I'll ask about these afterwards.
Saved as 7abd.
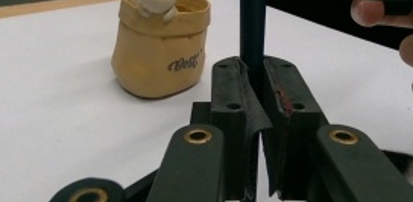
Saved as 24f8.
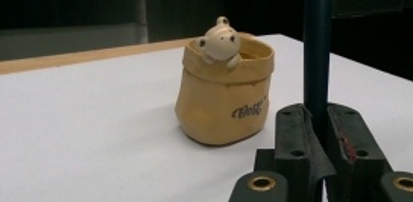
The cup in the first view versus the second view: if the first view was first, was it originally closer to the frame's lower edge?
No

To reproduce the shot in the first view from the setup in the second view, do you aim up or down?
Down

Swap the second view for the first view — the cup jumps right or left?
Left

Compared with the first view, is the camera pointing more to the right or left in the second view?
Left

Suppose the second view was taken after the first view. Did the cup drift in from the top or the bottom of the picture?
The top

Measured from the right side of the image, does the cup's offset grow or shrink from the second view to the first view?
Grow

